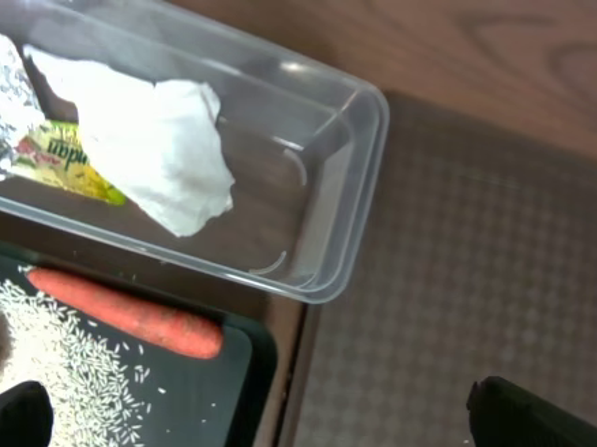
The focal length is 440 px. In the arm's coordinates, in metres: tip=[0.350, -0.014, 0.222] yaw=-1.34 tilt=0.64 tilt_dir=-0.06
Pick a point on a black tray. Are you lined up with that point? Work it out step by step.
Black tray: at (196, 436)
Going straight down, the gripper lands at: (197, 343)
Gap right in the image ~ 0.003 m
Gap up in the image ~ -0.065 m
Image right, in the arm's axes = (cos(yaw), sin(yaw)) = (cos(-1.34), sin(-1.34)) = (0.229, -0.973)
Image up, in the arm's axes = (-sin(yaw), cos(yaw)) = (0.973, 0.229)
Move = gap right * image right + gap up * image up = 0.003 * (0.229, -0.973) + (-0.065) * (0.973, 0.229) = (-0.063, -0.018) m
Goal = tip + move = (0.350, -0.014) + (-0.063, -0.018) = (0.287, -0.032) m
Length of the move = sqrt((-0.063)**2 + (-0.018)**2) = 0.066 m
Lined up (within 0.02 m)? 0.066 >= 0.02, so no
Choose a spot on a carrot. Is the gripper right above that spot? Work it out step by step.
Carrot: at (160, 325)
Going straight down, the gripper lands at: (197, 343)
Gap right in the image ~ -0.025 m
Gap up in the image ~ 0.012 m
Image right, in the arm's axes = (cos(yaw), sin(yaw)) = (cos(-1.34), sin(-1.34)) = (0.229, -0.973)
Image up, in the arm's axes = (-sin(yaw), cos(yaw)) = (0.973, 0.229)
Move = gap right * image right + gap up * image up = -0.025 * (0.229, -0.973) + 0.012 * (0.973, 0.229) = (0.006, 0.027) m
Goal = tip + move = (0.350, -0.014) + (0.006, 0.027) = (0.356, 0.013) m
Length of the move = sqrt(0.006**2 + 0.027**2) = 0.028 m
Lined up (within 0.02 m)? 0.028 >= 0.02, so no
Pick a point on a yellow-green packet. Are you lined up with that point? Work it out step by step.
Yellow-green packet: at (51, 162)
Going straight down, the gripper lands at: (197, 343)
Gap right in the image ~ -0.101 m
Gap up in the image ~ 0.118 m
Image right, in the arm's axes = (cos(yaw), sin(yaw)) = (cos(-1.34), sin(-1.34)) = (0.229, -0.973)
Image up, in the arm's axes = (-sin(yaw), cos(yaw)) = (0.973, 0.229)
Move = gap right * image right + gap up * image up = -0.101 * (0.229, -0.973) + 0.118 * (0.973, 0.229) = (0.092, 0.125) m
Goal = tip + move = (0.350, -0.014) + (0.092, 0.125) = (0.442, 0.111) m
Length of the move = sqrt(0.092**2 + 0.125**2) = 0.155 m
Lined up (within 0.02 m)? 0.155 >= 0.02, so no
